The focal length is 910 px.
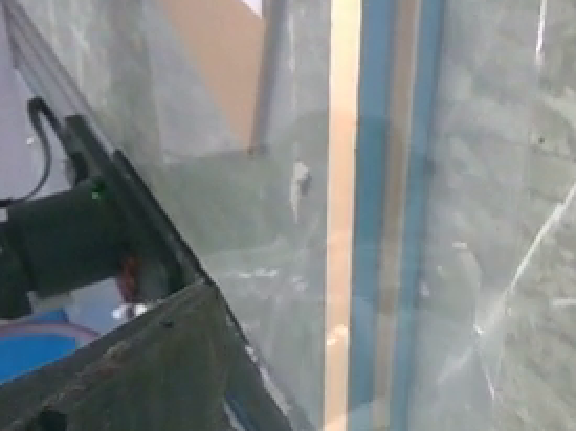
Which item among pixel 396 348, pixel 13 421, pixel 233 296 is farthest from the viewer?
pixel 233 296

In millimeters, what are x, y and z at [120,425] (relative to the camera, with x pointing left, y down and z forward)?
(18, 24, 109)

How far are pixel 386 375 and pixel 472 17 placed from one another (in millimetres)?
133

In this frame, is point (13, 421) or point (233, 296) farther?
point (233, 296)

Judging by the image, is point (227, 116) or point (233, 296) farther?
point (233, 296)

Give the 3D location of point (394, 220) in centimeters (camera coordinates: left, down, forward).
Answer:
(-3.3, 0.2, 27.6)

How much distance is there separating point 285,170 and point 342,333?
0.07 m

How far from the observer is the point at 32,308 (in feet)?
1.93

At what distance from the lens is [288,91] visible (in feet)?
1.07

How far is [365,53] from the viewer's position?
0.25 m

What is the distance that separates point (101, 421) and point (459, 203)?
156 millimetres

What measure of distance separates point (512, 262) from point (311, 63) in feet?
0.36

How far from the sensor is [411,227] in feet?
0.89

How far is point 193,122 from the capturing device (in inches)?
17.15

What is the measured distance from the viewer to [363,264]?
290 millimetres

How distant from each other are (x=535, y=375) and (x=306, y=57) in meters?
0.13

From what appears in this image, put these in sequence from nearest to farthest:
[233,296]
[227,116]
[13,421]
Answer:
[13,421] → [227,116] → [233,296]

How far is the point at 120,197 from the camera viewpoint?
1.916 feet

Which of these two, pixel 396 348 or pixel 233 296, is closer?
pixel 396 348

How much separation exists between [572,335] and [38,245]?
1.390ft

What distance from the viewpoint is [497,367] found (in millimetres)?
248

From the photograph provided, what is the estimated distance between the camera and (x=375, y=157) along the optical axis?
0.26m

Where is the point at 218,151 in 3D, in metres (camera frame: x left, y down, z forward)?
(0.029, -0.029, 0.418)
